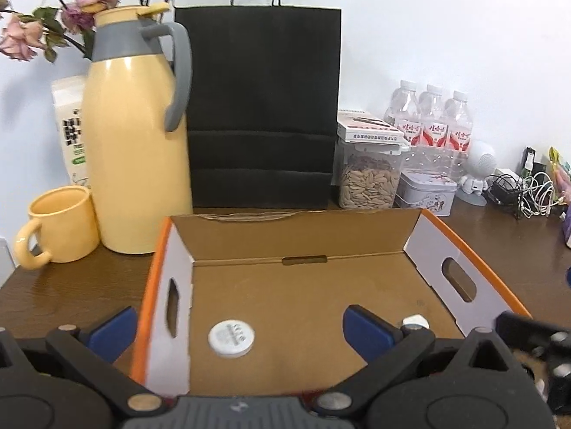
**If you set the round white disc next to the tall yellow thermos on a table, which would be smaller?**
The round white disc.

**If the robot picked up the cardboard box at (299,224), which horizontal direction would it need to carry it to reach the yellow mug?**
Left.

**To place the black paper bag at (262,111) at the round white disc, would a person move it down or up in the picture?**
Down.

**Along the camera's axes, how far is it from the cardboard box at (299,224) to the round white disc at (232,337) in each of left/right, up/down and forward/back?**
Left: 0.077 m, down: 0.105 m, back: 0.093 m.

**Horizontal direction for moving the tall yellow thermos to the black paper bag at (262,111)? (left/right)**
Right.

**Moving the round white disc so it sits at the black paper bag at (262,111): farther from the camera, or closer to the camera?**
Farther.

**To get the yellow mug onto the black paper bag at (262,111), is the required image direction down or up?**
Up.

